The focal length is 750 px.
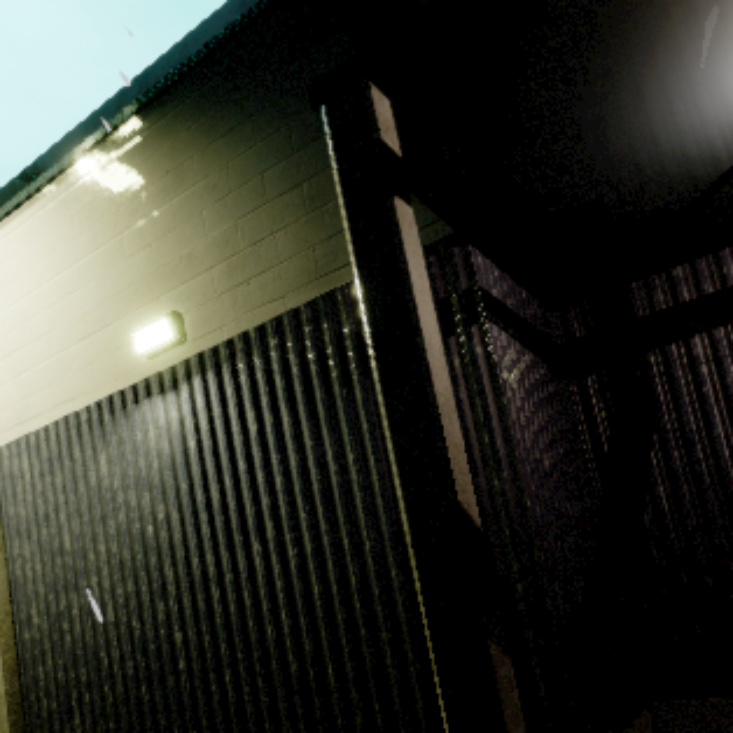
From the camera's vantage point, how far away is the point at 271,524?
19.1 feet

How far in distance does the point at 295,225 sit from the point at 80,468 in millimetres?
3111

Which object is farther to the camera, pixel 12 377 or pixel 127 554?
pixel 12 377

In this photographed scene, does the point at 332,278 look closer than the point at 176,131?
Yes

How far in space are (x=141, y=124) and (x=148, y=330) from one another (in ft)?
6.84

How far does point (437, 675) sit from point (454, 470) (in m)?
0.84

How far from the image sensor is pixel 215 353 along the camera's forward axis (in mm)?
6408

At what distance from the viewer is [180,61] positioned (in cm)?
704

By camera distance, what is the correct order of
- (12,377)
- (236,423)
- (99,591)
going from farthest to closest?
(12,377) > (99,591) > (236,423)

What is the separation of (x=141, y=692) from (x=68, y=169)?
210 inches

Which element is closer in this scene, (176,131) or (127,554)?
(127,554)

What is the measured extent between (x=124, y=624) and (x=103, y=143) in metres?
4.72

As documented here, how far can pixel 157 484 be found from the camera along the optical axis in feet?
21.2

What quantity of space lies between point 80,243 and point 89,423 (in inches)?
72.8

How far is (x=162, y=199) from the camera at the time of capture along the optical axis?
7.05m

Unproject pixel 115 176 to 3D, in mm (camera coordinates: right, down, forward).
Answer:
(-2491, -1825, 7419)

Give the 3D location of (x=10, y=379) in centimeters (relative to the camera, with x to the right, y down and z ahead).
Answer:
(-391, 10, 775)

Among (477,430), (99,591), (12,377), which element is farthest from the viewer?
(12,377)

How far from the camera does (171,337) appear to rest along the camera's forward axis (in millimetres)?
6511

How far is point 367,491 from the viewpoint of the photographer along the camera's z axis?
18.0ft

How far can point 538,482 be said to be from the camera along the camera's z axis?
5.29 meters

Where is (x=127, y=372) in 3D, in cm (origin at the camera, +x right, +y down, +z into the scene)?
(-228, 4, 689)

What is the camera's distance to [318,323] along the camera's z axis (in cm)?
597
